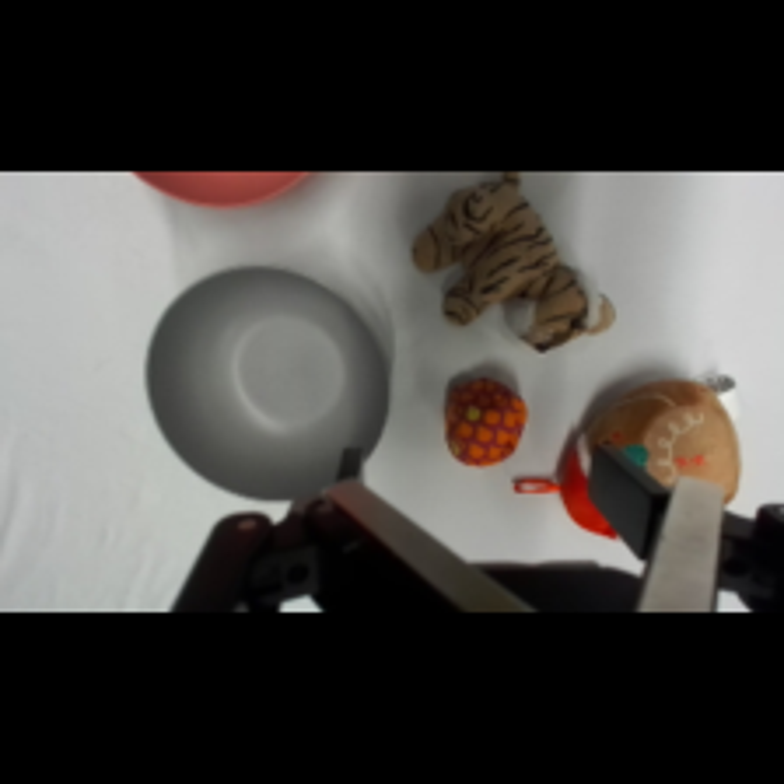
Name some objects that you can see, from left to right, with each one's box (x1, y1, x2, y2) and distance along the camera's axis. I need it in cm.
1. gray bowl: [147, 270, 388, 500], 36.5 cm
2. tiger plush toy: [413, 172, 616, 354], 26.8 cm
3. orange patterned ball: [448, 378, 528, 469], 31.0 cm
4. brown round plush toy: [584, 382, 742, 504], 28.9 cm

